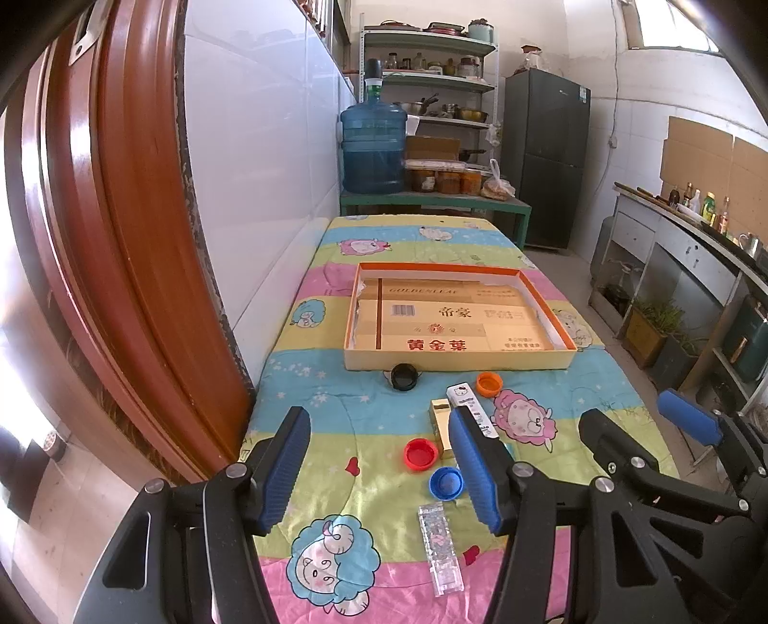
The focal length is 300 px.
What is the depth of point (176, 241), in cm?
18.0
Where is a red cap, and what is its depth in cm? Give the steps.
Location: (420, 453)
Opposite edges: (403, 454), (438, 454)
Apparent size = 438 − 403 = 35 px
True size ≈ 3.2 cm
Depth = focal length × true size ÷ apparent size = 300 × 3.2 ÷ 35 = 27.4 cm
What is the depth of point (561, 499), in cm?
6.3
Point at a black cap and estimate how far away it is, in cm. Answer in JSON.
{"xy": [403, 373], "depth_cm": 32.9}
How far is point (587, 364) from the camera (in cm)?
34.8
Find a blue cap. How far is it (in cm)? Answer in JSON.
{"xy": [446, 482], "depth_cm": 22.7}
